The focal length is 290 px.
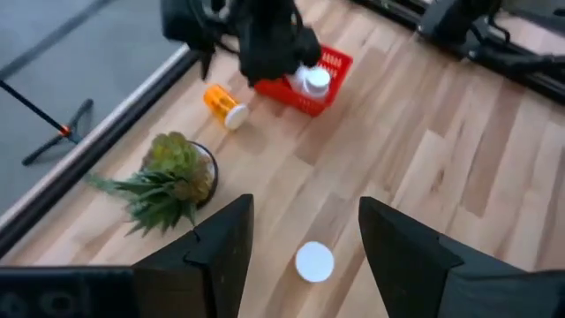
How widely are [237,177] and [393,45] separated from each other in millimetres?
406

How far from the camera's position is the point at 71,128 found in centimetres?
128.8

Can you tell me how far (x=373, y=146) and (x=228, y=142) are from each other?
0.782 feet

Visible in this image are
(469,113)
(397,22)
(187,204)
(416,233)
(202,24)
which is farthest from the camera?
(397,22)

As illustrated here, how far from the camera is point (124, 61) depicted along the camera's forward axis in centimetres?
151.7

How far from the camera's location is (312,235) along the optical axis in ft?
1.346

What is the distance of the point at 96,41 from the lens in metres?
1.551

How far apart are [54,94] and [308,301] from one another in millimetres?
1653

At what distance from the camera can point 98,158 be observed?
0.424 metres

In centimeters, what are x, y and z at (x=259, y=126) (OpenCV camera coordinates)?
(-4.1, -5.7, 47.0)

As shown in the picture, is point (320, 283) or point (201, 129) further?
point (201, 129)

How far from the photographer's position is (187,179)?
0.340 metres

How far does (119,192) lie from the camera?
408 millimetres

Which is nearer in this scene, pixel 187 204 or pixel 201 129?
pixel 187 204

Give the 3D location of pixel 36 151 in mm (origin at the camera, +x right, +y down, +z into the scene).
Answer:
(-1103, -45, 1260)

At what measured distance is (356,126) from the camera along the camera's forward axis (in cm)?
48.6

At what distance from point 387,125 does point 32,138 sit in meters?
1.582
